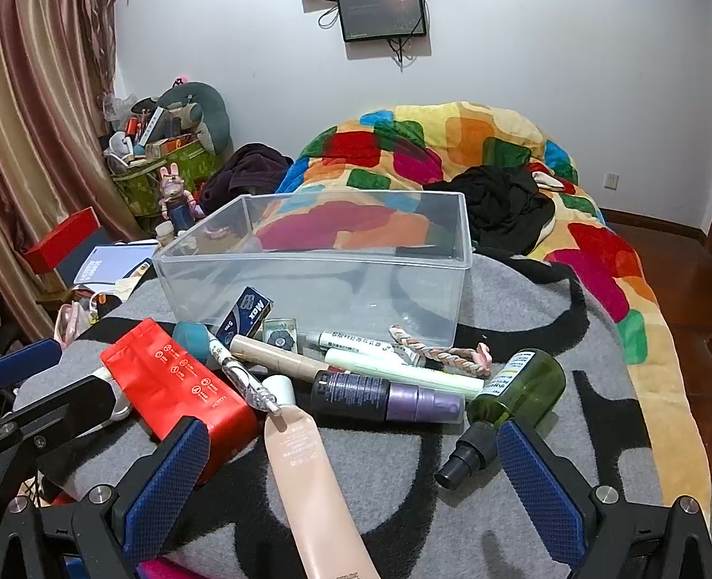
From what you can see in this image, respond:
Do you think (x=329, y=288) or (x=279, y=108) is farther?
(x=279, y=108)

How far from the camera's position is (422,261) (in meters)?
0.210

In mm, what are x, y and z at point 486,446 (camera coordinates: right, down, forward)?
(64, 75, 146)

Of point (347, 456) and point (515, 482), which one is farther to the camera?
point (347, 456)

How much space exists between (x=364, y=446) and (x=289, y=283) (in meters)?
0.124

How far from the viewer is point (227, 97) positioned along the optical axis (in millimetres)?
1653

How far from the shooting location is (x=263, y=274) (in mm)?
245

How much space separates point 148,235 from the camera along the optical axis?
5.887ft

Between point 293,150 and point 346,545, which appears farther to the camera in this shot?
point 293,150

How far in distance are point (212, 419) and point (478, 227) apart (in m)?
0.619

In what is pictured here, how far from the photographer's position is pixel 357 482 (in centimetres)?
15.9

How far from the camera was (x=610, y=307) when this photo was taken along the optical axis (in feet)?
1.422

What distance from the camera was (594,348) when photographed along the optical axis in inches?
8.91

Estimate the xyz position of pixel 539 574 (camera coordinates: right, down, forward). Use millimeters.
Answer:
(88, 130, 101)

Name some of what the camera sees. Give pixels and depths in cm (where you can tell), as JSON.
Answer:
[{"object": "beige tube", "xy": [319, 501], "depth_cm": 14.1}, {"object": "clear bin", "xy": [324, 267]}, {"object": "grey blanket", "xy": [525, 540], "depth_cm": 11.9}]

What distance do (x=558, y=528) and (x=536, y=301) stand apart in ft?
0.826

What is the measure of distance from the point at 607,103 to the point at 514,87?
543mm

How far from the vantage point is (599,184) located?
5.083 feet
